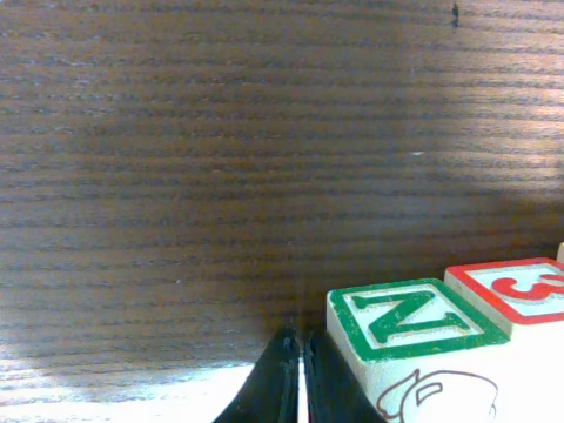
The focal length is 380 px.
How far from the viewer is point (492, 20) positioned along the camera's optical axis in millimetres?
85

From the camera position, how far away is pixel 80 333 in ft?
0.296

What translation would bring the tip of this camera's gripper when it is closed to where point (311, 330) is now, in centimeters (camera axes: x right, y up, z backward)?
(0.3, 0.4, -0.2)

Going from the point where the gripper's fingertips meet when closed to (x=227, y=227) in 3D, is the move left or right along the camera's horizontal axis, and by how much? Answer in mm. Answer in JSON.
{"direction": "left", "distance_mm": 17}

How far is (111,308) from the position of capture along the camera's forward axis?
0.294ft

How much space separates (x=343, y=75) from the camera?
0.084m

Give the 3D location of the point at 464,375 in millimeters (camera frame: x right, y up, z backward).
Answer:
(34, -31, -70)

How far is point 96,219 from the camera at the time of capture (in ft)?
0.279

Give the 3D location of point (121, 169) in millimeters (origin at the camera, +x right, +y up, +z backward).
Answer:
(-34, 9, -83)

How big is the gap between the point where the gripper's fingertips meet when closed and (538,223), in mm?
71

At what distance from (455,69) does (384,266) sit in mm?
50

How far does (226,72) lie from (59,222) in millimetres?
48

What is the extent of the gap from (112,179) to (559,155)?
0.109 metres

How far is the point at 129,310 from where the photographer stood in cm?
9.0

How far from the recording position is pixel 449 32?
0.085 meters

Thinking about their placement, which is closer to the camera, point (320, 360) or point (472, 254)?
point (320, 360)

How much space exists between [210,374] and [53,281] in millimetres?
42

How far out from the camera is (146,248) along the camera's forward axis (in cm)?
8.8

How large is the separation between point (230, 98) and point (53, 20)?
3.6 centimetres

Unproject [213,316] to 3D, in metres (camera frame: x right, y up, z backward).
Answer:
(-0.016, -0.025, -0.093)

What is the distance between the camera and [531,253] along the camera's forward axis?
0.100 meters
